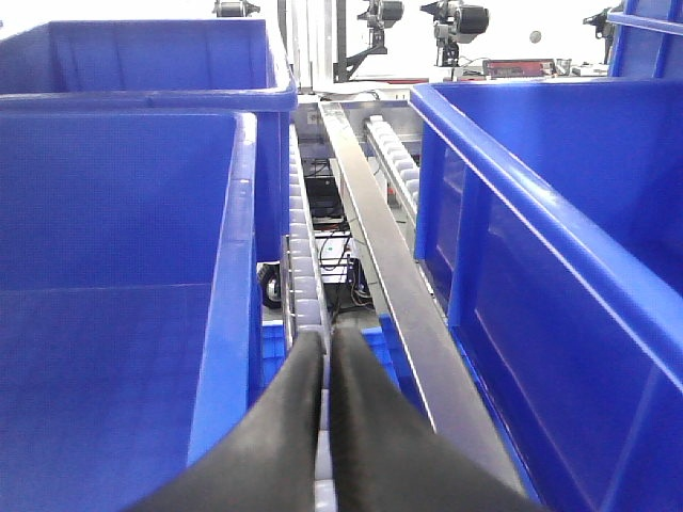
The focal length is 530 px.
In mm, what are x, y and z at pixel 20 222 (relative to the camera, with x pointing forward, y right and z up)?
(426, -247, 8)

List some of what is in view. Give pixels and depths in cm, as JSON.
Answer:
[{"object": "roller track", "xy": [304, 267], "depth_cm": 53.1}]

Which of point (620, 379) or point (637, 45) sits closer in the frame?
point (620, 379)

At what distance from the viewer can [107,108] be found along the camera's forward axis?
1.308 feet

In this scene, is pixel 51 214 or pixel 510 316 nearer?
pixel 510 316

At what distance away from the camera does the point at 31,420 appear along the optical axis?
34.1 cm

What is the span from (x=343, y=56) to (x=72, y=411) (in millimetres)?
2002

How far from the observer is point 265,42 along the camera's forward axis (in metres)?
0.84

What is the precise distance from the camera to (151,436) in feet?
1.08

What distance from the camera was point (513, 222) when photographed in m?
0.32

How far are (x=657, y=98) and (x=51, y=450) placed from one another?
549mm

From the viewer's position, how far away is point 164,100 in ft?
1.35

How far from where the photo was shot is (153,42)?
2.687ft

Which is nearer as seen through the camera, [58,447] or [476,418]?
[476,418]

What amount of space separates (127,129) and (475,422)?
0.32 meters

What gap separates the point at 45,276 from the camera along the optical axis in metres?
0.45

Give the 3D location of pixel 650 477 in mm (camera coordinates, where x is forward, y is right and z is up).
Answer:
(200, 121, -93)

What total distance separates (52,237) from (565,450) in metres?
0.40
